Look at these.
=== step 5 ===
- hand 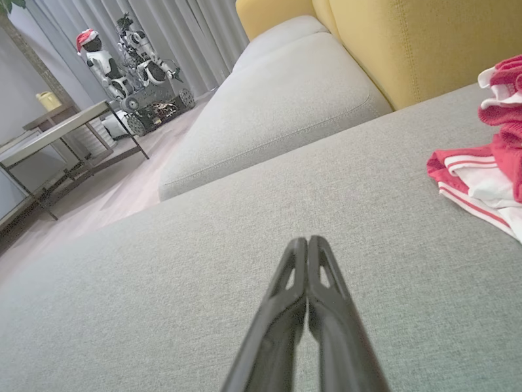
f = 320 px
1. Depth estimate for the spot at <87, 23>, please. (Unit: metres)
3.71
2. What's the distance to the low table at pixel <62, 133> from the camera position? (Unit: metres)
2.20
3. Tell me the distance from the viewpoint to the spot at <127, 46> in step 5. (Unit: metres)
3.44
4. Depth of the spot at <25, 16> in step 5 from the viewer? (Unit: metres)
3.49
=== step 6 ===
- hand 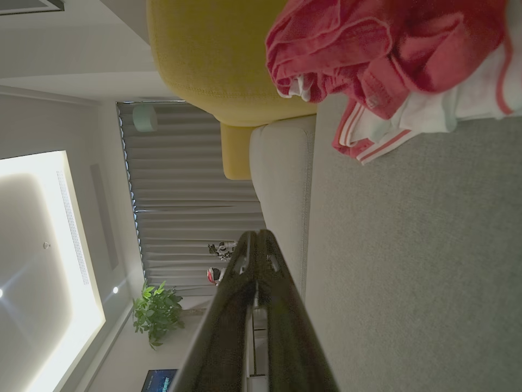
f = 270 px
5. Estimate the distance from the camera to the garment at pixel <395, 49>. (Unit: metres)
0.14
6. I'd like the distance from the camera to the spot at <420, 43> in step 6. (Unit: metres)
0.12
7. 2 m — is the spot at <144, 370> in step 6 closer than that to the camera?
Nope.
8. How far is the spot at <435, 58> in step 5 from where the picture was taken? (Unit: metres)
0.52
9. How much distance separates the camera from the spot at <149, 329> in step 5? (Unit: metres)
0.29
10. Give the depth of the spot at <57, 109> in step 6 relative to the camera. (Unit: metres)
2.86
